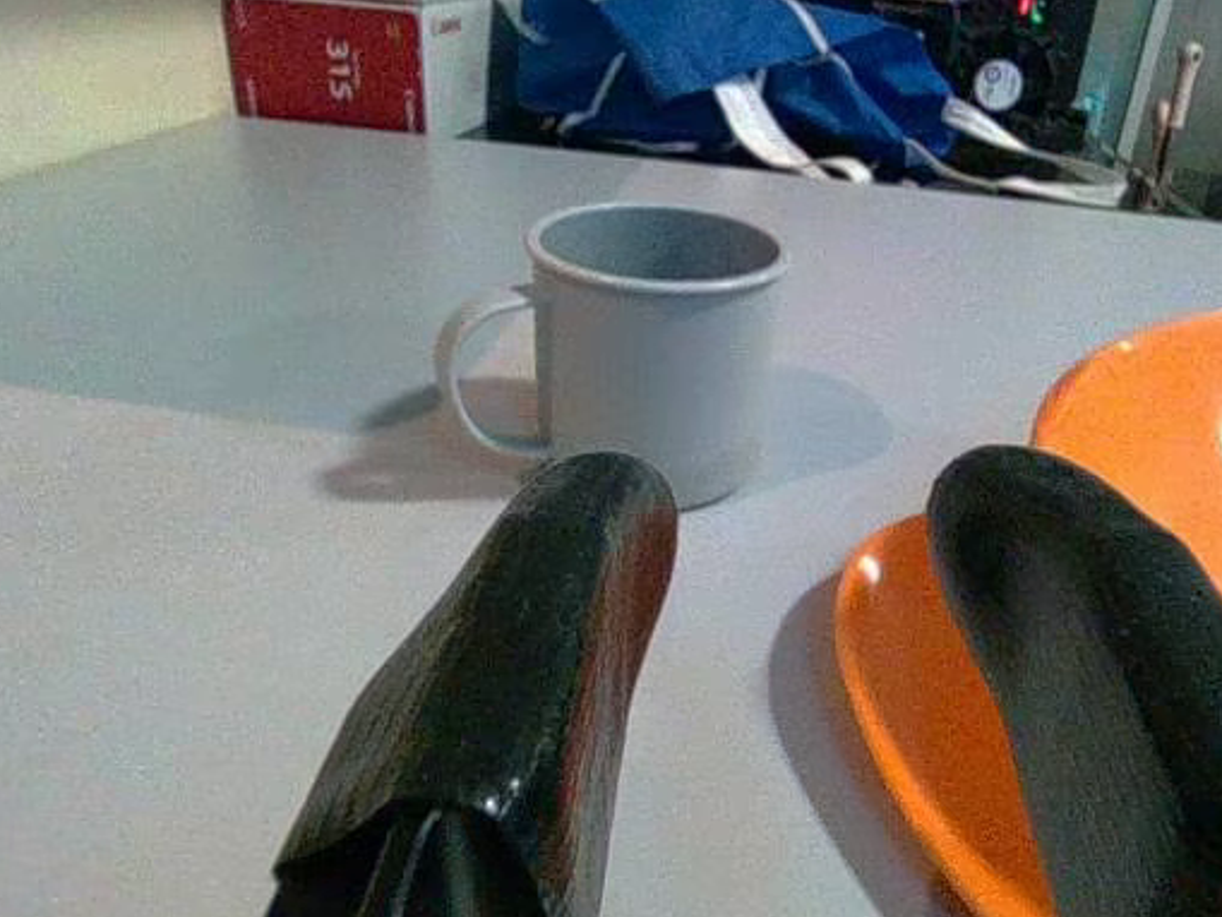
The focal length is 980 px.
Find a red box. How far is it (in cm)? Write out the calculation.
Position in the image: (358, 63)
Opposite edges: (229, 59), (486, 68)
Apparent span = sqrt((486 - 229)^2 + (68 - 59)^2) = 257 px
Actual span ≈ 18.7 cm
Depth = focal length * actual span / apparent span = 980 * 18.7 / 257 = 71.3 cm
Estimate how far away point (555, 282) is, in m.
0.28
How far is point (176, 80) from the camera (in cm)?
68.2
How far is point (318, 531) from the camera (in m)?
0.28
